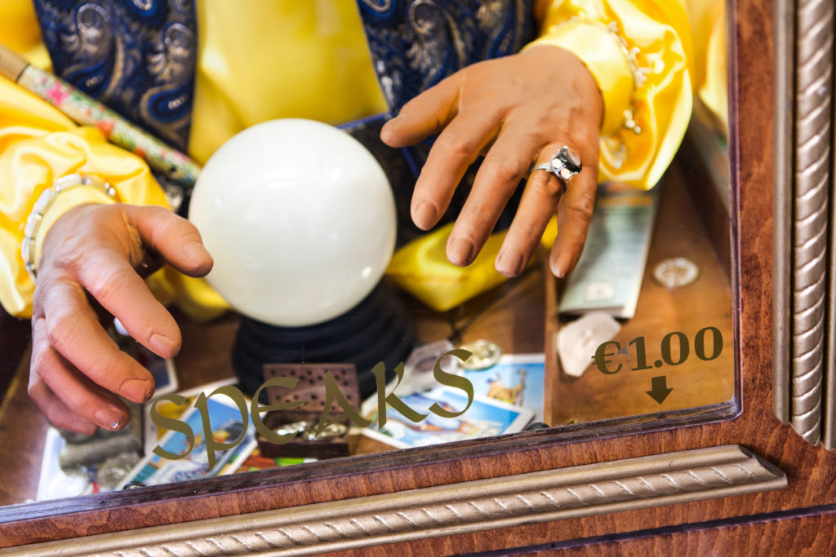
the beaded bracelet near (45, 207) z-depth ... 75.2 cm
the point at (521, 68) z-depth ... 75.5 cm
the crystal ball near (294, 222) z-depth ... 72.6 cm
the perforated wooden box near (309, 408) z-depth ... 78.8 cm
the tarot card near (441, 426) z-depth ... 78.9 cm
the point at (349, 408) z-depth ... 78.8 cm
